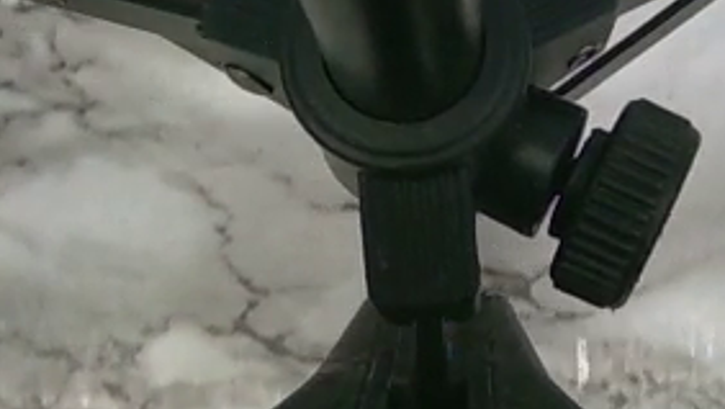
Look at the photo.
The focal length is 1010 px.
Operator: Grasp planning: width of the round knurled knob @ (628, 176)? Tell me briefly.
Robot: The round knurled knob @ (628, 176) is approximately 1.3 cm in width.
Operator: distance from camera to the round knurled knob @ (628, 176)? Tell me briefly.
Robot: Seen from the camera, the round knurled knob @ (628, 176) lies at a depth of 12.7 cm.
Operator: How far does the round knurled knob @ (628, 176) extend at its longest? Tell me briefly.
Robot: The estimate for the length of the round knurled knob @ (628, 176) is 2.6 cm.
